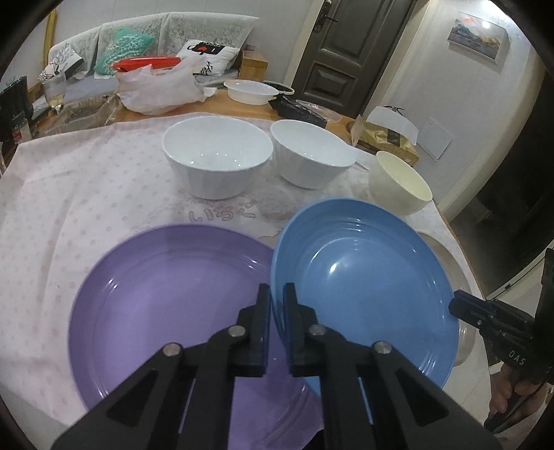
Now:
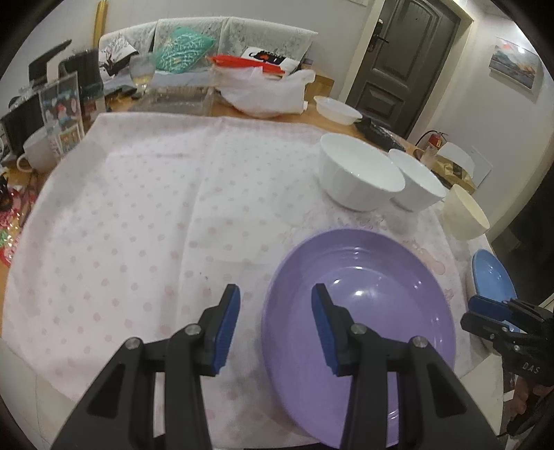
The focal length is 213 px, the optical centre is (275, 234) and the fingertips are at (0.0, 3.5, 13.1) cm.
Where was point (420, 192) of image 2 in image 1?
[307, 165]
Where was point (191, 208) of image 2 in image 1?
[61, 224]
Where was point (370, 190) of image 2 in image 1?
[216, 175]
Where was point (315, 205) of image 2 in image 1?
[164, 201]
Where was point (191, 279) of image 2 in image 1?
[50, 288]
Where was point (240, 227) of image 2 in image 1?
[89, 236]
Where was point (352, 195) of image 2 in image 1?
[205, 183]
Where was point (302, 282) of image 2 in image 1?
[117, 289]
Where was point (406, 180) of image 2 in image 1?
[279, 152]
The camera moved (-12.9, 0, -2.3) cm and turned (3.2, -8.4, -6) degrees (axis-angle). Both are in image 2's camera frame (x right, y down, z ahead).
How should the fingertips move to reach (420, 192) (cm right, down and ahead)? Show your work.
In image 1: (307, 165)
Lens distortion: too large to triangulate
Depth: about 24.5 cm
Right of the camera: about 20.4 cm
Down from the camera: about -5.8 cm
Offset = (right, down, depth) - fingertips = (20.4, -5.8, 24.5) - (0.0, 3.5, 13.1) = (20.4, -9.3, 11.4) cm
If I closed now, would that point be between the fingertips? no
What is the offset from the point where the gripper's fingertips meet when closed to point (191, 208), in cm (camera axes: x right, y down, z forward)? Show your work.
In image 1: (61, 224)
Lens distortion: too large to triangulate
Depth: about 20.0 cm
Right of the camera: about -8.5 cm
Down from the camera: about -2.6 cm
Offset = (right, down, depth) - fingertips = (-8.5, -2.6, 20.0) - (0.0, 3.5, 13.1) = (-8.5, -6.1, 6.9) cm
If I closed now, would that point be between the fingertips? no
